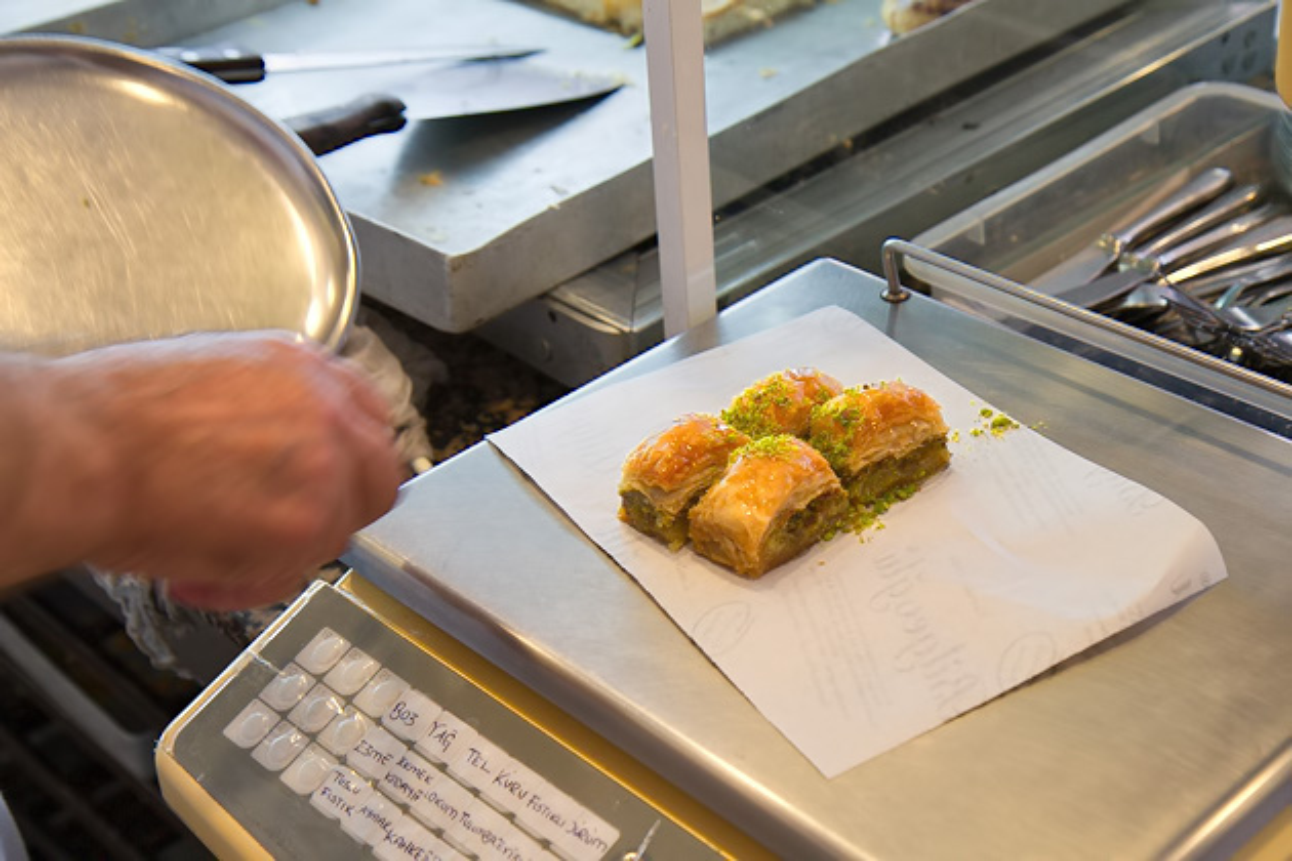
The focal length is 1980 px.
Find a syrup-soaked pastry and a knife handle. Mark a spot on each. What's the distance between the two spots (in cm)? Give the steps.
Syrup-soaked pastry: at (768, 507), depth: about 81.3 cm
Knife handle: at (1172, 208), depth: about 109.8 cm
Offset in the image plane: about 28.7 cm
Depth offset = 109.8 - 81.3 = 28.5 cm
Straight-line distance = sqrt(offset in the image plane^2 + depth offset^2) = sqrt(28.7^2 + 28.5^2) = 40.4 cm
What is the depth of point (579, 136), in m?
1.256
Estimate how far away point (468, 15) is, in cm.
149.2
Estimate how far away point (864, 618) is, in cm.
80.6
